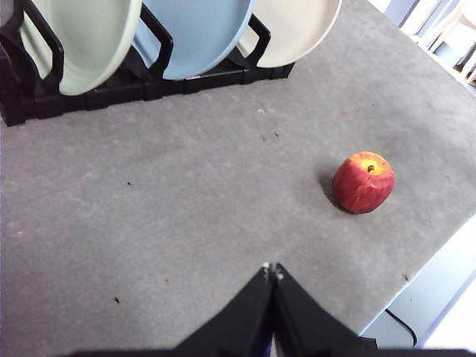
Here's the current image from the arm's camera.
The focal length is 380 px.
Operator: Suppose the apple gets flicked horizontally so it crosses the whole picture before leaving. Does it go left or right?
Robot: Left
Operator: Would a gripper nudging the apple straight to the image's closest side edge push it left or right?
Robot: Right
